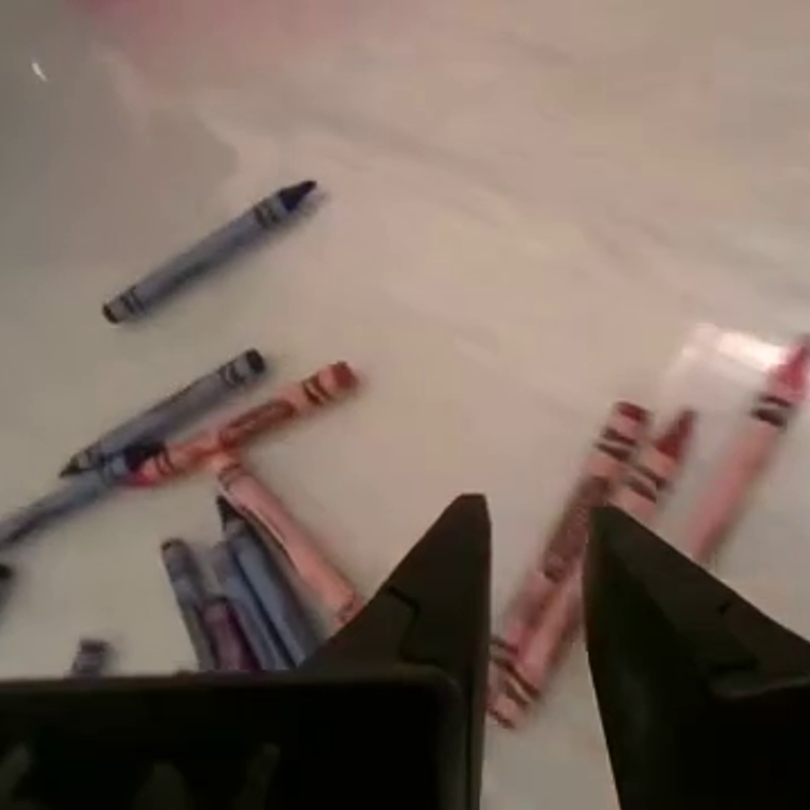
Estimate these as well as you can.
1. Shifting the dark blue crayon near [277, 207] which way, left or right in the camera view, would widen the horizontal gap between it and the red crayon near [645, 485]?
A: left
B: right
A
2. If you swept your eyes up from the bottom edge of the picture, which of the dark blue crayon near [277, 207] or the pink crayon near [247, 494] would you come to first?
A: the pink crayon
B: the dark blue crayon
A
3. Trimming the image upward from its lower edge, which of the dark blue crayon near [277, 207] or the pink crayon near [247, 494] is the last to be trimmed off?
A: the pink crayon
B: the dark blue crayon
B
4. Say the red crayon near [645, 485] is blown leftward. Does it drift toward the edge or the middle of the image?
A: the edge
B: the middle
B
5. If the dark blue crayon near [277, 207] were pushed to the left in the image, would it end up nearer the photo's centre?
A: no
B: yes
A
